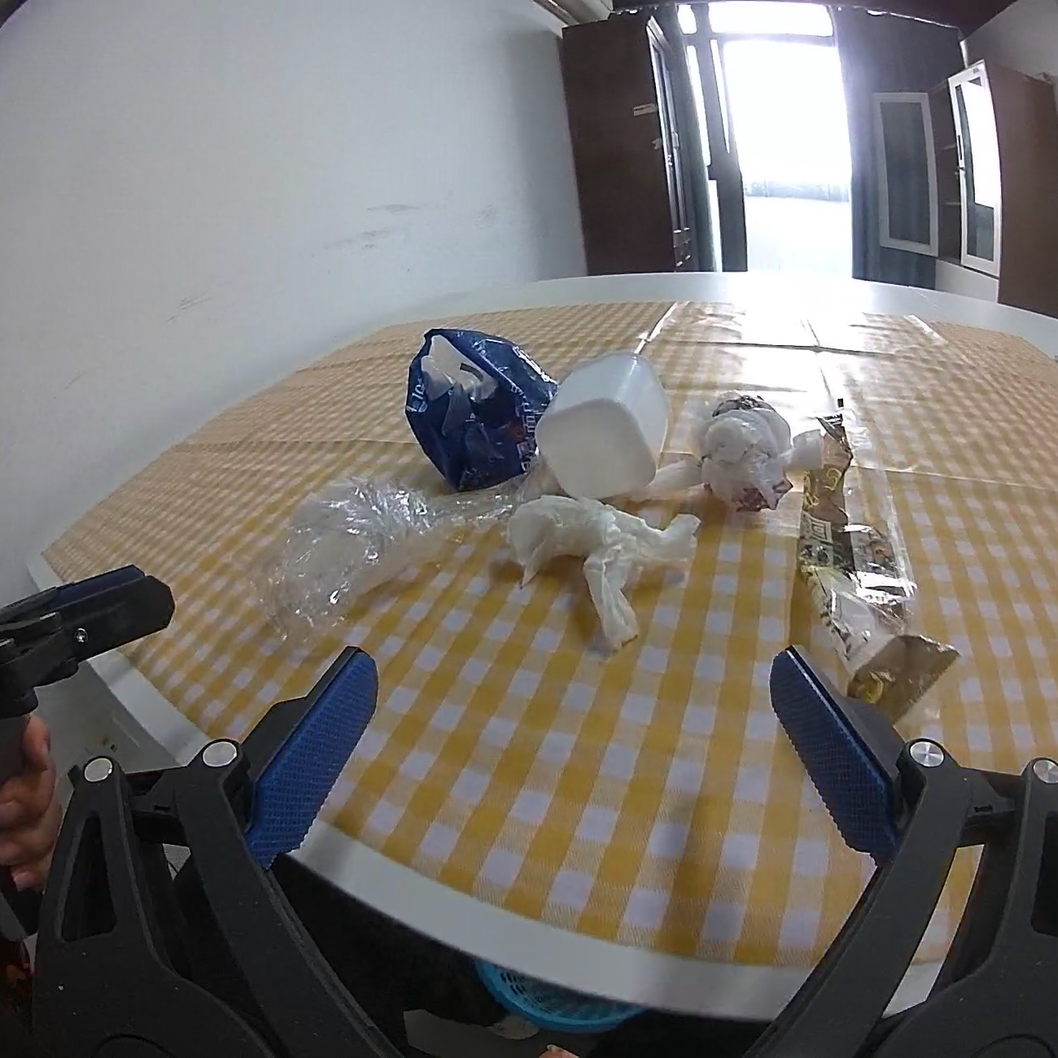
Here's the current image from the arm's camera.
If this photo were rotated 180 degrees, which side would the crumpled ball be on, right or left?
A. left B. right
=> A.
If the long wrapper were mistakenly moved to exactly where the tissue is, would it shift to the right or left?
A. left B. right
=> A.
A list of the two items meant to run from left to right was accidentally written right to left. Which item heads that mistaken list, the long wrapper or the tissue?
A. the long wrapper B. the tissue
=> A.
